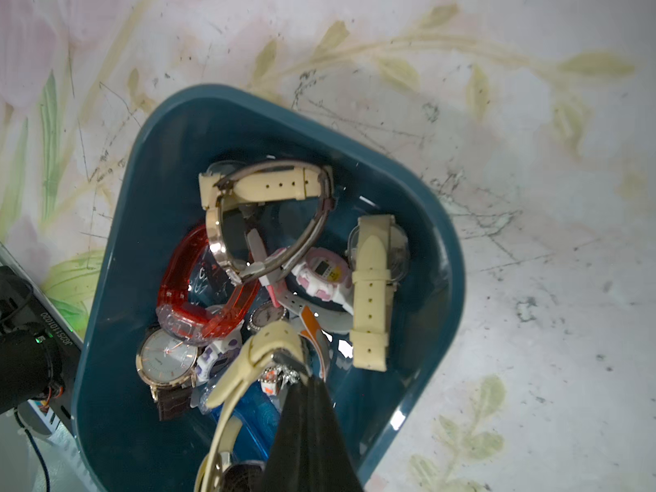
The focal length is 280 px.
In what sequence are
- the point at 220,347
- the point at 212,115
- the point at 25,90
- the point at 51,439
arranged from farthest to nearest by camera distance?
the point at 51,439, the point at 25,90, the point at 220,347, the point at 212,115

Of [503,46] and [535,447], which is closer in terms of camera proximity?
[503,46]

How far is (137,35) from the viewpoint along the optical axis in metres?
0.193

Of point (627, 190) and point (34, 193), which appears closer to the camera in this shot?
point (627, 190)

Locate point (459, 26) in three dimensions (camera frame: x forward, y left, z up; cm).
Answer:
(14.7, -6.7, 10.6)

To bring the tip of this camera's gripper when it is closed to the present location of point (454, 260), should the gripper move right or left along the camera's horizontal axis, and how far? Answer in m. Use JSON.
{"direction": "right", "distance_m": 0.052}

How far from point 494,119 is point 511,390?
138mm

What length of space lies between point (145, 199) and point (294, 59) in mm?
119

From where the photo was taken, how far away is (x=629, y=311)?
0.148 m

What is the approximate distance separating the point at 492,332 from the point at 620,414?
2.60 inches

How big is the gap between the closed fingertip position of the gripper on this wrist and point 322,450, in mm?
31

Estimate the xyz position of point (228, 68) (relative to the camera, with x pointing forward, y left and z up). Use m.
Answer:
(0.179, 0.068, 0.113)

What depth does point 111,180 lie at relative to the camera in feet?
0.710

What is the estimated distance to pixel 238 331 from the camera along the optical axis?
0.187m

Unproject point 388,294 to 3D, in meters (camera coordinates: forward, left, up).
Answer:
(0.138, -0.028, -0.022)

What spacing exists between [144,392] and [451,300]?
0.216 m

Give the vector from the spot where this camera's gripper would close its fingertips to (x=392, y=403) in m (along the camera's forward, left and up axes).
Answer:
(0.022, -0.034, -0.011)

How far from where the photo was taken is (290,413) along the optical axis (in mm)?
77

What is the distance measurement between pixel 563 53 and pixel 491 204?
0.232 ft

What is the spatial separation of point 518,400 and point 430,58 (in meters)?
0.182

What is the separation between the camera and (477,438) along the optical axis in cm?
17.4

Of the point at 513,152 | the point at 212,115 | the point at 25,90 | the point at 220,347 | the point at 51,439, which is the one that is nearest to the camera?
the point at 212,115

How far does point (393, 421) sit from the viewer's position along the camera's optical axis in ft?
0.369

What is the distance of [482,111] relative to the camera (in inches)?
5.93

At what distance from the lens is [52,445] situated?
27.7 centimetres

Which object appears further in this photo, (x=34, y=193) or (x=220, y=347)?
(x=34, y=193)

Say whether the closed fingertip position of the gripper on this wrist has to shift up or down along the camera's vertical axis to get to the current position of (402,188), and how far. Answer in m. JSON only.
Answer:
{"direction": "up", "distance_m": 0.068}
